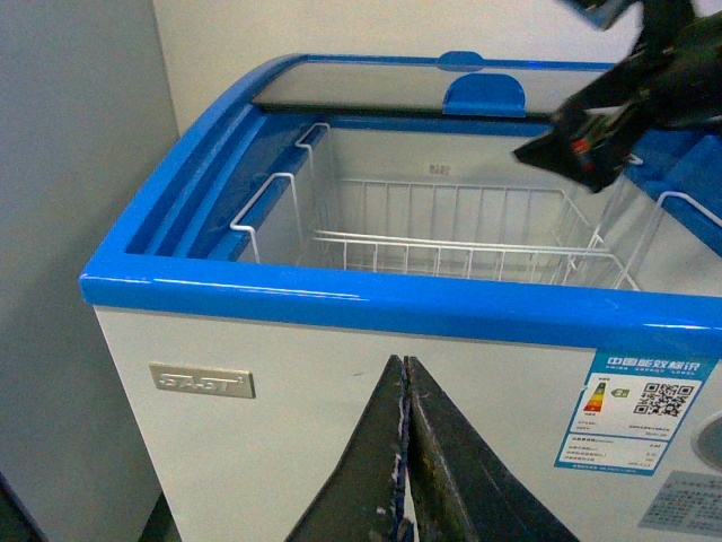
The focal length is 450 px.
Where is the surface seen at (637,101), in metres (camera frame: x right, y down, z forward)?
(0.187, -0.119, 0.301)

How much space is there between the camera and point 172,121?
0.80 meters

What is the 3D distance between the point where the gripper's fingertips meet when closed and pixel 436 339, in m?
0.16

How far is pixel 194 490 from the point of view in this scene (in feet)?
1.19

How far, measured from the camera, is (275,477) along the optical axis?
33.9cm

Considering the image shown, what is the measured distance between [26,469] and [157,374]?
1.272ft

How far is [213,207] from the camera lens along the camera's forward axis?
351mm

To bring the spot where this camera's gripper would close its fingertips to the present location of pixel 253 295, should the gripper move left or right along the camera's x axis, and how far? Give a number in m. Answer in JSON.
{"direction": "left", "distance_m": 0.069}

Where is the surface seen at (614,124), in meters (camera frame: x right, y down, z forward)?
(0.175, -0.106, 0.308)

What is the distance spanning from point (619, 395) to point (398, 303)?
143mm

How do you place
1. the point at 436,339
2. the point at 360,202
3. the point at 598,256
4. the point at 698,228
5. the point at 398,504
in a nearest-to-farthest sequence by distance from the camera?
1. the point at 398,504
2. the point at 436,339
3. the point at 698,228
4. the point at 598,256
5. the point at 360,202

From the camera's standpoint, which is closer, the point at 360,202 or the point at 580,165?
the point at 580,165

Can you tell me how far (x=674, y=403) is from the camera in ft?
0.85

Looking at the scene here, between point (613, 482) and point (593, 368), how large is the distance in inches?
4.18

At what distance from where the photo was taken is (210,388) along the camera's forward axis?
0.984ft

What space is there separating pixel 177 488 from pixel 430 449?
0.36 metres

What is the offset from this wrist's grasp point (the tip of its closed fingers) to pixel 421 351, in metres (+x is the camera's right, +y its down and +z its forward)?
(0.026, 0.021, 0.159)

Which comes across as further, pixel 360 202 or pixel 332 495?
pixel 360 202

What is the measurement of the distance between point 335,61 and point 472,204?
316mm

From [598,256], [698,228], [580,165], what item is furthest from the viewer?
[598,256]

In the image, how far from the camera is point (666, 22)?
0.28 meters

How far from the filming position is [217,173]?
1.233 ft

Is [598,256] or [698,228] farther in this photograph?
[598,256]

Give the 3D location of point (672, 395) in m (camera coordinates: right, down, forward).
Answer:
(0.180, 0.068, 0.257)

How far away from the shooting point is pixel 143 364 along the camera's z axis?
29.8 centimetres

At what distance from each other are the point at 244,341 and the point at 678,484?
29.9 centimetres

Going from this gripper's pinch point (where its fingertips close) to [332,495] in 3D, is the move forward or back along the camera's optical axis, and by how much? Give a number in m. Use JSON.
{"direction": "back", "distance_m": 0.040}
